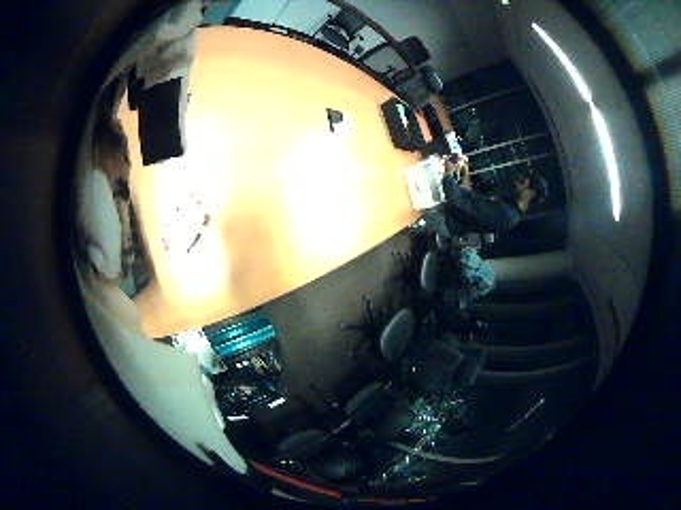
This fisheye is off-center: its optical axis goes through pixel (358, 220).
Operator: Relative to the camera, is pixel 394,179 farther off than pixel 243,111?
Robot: yes
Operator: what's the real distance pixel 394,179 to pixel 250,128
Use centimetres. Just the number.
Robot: 87.6
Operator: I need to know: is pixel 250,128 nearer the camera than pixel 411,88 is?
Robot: yes
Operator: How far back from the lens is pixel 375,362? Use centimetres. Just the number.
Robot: 147.3
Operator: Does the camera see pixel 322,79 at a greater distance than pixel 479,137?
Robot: no
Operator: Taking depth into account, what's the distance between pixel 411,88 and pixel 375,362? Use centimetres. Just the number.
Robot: 368.9
